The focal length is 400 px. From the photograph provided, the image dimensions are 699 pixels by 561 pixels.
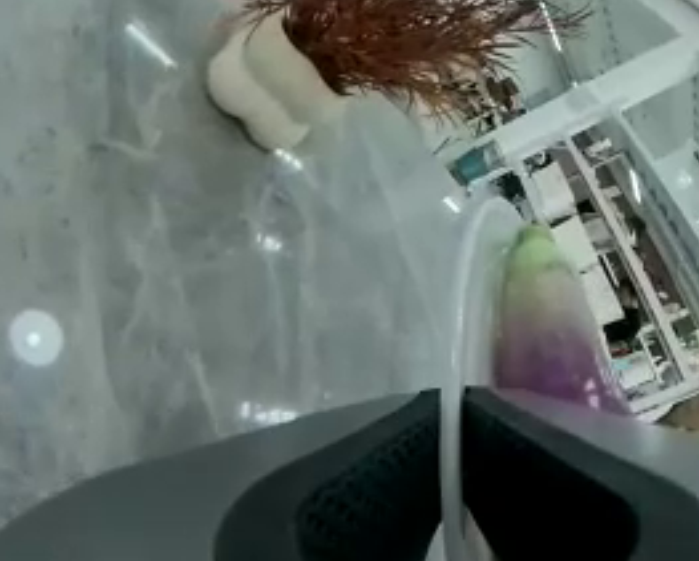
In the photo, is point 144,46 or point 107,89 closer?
point 107,89

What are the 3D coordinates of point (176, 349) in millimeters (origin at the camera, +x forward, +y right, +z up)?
(214, -90, -37)

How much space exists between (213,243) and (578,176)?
3039mm

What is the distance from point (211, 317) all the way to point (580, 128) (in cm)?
316.1

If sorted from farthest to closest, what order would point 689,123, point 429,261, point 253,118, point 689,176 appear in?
point 689,123 → point 689,176 → point 429,261 → point 253,118

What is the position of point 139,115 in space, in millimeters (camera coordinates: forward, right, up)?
(235, -136, 97)

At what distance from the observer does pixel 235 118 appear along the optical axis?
1.014ft

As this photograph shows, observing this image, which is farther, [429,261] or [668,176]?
[668,176]

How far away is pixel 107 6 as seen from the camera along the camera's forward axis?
227 mm

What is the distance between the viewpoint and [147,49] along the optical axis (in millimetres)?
251

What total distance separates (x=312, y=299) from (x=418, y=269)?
0.211m

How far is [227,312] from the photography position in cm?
24.9

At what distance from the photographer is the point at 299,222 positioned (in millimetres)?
336

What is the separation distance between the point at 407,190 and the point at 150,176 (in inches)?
15.60

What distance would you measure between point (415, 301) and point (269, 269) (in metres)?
0.212

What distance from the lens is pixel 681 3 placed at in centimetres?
205.5

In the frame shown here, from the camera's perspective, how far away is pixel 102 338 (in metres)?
0.184

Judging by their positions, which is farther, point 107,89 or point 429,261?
point 429,261

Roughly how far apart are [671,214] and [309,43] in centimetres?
282.4

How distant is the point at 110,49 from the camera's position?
22.4 cm

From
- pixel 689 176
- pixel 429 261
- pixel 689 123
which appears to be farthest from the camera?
pixel 689 123

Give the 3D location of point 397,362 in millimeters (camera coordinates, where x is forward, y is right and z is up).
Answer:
(375, 42, -77)

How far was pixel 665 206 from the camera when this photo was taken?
2.124 metres
